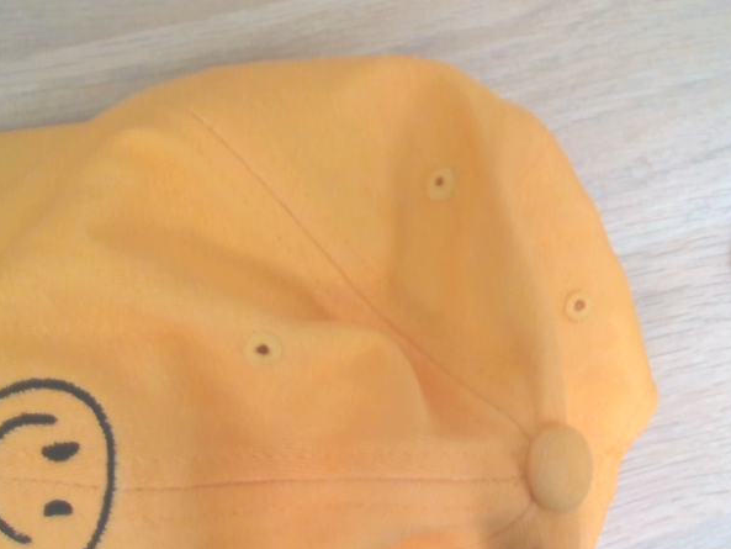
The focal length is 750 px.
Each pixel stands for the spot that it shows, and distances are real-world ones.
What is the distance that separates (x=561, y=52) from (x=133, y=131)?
13.0cm

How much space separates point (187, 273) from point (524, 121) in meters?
0.085

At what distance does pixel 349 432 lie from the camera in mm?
151

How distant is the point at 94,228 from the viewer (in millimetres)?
151

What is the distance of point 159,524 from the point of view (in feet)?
0.501

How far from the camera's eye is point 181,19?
0.204 m

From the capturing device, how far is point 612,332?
0.193m

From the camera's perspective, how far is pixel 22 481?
149mm

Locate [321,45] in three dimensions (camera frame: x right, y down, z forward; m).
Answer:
(-0.012, -0.064, 0.211)

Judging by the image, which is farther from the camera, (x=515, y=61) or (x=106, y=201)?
(x=515, y=61)

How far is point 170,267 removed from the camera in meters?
0.154

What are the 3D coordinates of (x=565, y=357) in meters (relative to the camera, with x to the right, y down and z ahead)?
(0.051, 0.021, 0.190)

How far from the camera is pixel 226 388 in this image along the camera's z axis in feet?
0.502

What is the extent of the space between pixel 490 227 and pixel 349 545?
7.3 cm

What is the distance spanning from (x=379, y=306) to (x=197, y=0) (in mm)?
101

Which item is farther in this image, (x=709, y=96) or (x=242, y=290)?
(x=709, y=96)

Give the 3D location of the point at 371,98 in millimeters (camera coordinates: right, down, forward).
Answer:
(1, -40, 171)

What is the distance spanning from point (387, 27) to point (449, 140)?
58mm

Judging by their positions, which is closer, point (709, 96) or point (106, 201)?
point (106, 201)

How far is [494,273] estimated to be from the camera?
0.527ft
